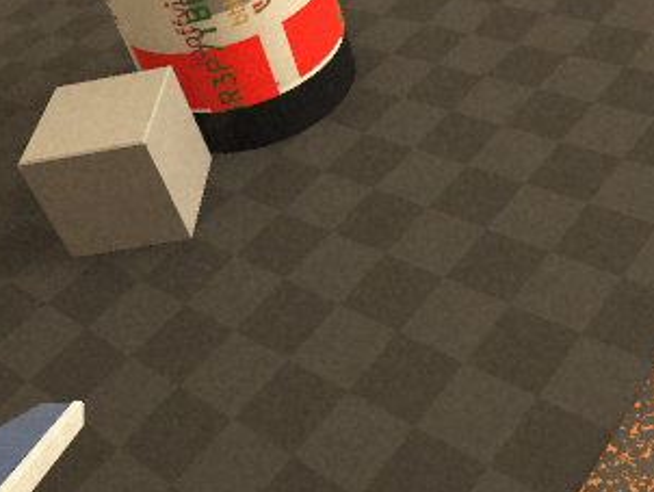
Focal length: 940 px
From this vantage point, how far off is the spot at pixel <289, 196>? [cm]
around 25.4cm
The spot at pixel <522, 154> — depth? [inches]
around 9.5in
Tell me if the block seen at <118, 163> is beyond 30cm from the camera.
nope
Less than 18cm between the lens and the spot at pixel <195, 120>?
nope
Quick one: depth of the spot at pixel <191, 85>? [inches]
around 10.2in
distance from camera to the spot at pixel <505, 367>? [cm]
around 19.5cm
